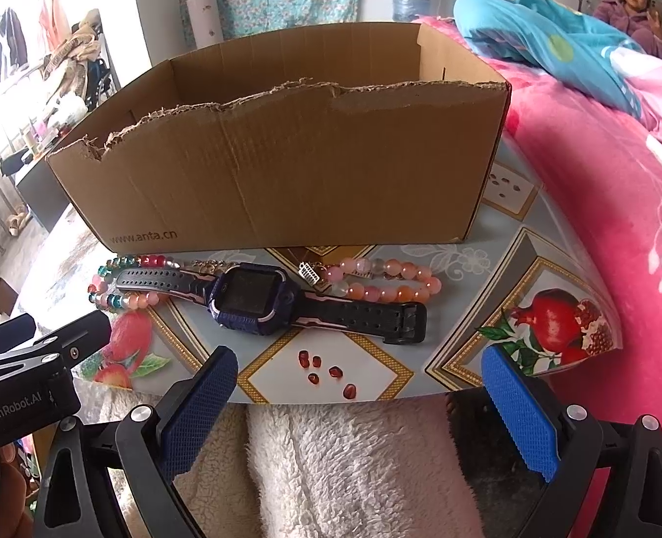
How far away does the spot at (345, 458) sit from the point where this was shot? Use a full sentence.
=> Seen from the camera, the spot at (345, 458) lies at a depth of 13.4 cm.
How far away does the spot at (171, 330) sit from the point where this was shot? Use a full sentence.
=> Seen from the camera, the spot at (171, 330) lies at a depth of 17.4 cm.
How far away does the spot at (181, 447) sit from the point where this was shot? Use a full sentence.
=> Seen from the camera, the spot at (181, 447) lies at a depth of 6.6 cm.
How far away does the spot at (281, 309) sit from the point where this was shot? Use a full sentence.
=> Seen from the camera, the spot at (281, 309) lies at a depth of 16.1 cm.
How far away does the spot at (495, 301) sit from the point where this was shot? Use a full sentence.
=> Seen from the camera, the spot at (495, 301) lies at a depth of 16.1 cm.
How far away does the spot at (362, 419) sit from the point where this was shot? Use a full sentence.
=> Seen from the camera, the spot at (362, 419) lies at a depth of 14.5 cm.
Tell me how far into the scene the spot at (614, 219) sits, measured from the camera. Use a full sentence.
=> The camera is separated from the spot at (614, 219) by 17.2 cm.
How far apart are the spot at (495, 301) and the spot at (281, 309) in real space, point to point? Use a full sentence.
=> The distance separating the spot at (495, 301) and the spot at (281, 309) is roughly 12.4 cm.
